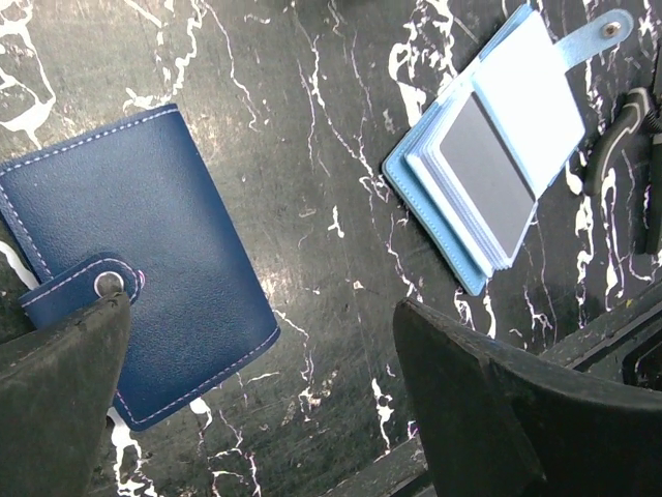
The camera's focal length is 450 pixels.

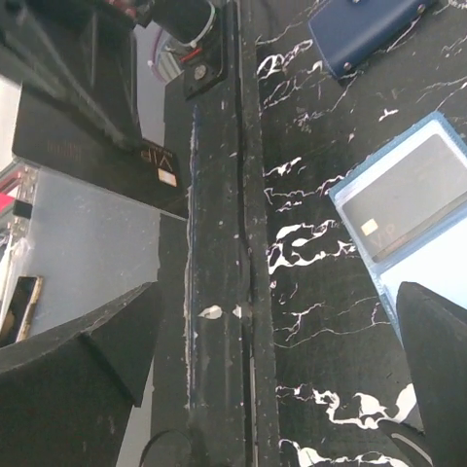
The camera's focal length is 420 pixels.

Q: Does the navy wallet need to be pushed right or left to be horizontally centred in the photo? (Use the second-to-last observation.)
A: right
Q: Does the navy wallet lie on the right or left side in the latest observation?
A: right
